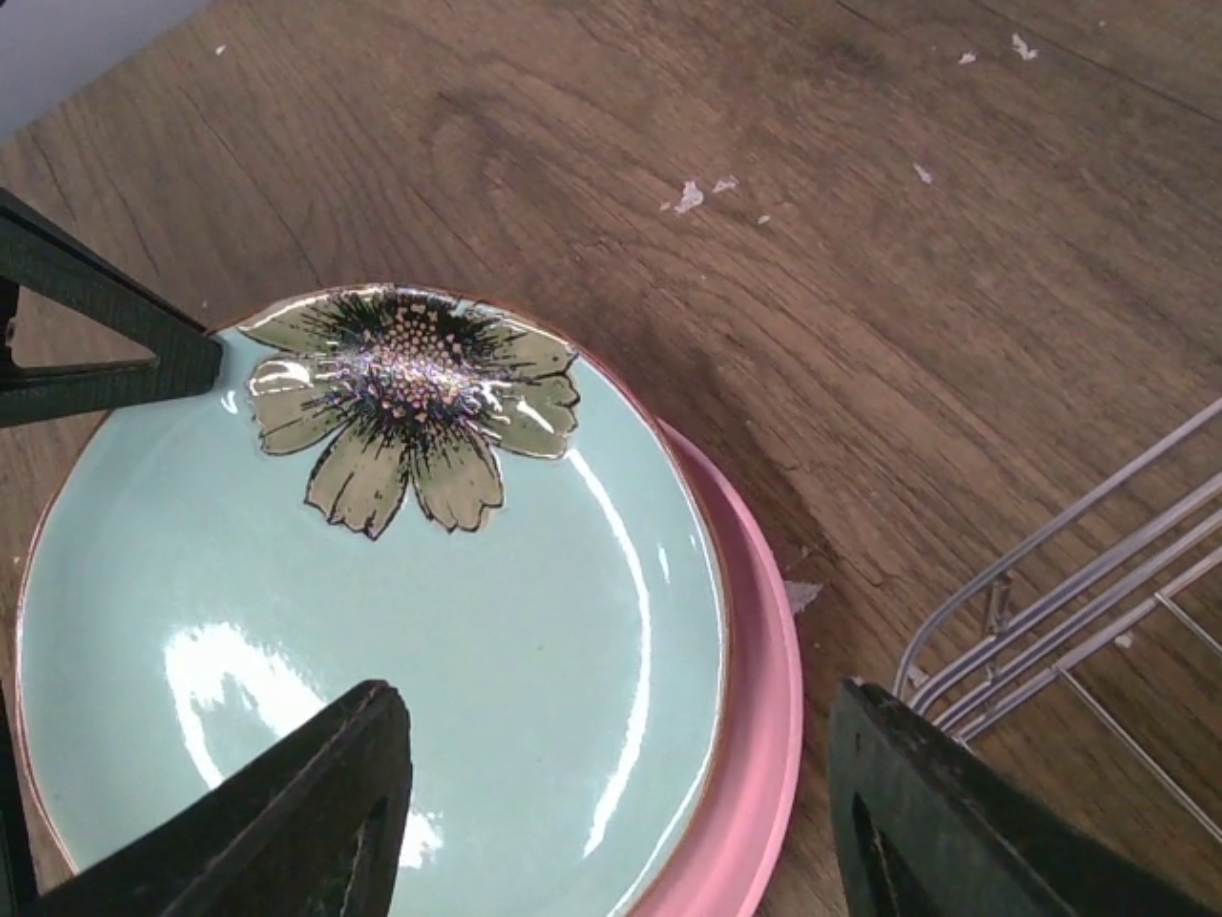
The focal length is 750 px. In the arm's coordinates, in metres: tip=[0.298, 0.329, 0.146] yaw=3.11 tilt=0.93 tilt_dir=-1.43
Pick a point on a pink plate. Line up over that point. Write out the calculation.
Pink plate: at (715, 877)
Going straight down, the gripper lands at: (710, 778)
Error right in the picture ≈ -0.002 m
Error up in the picture ≈ -0.022 m
Picture right, in the arm's axes = (cos(yaw), sin(yaw)) = (cos(3.11), sin(3.11)) = (-1.000, 0.032)
Picture up, in the arm's axes = (-sin(yaw), cos(yaw)) = (-0.032, -1.000)
Move = error right × picture right + error up × picture up = -0.002 × (-1.000, 0.032) + (-0.022) × (-0.032, -1.000) = (0.003, 0.022) m
Goal = tip + move = (0.298, 0.329) + (0.003, 0.022) = (0.301, 0.351) m
Distance to move = √(0.003² + 0.022²) = 0.022 m
Lined up before moving (within 0.02 m)? 0.022 ≥ 0.02, so no
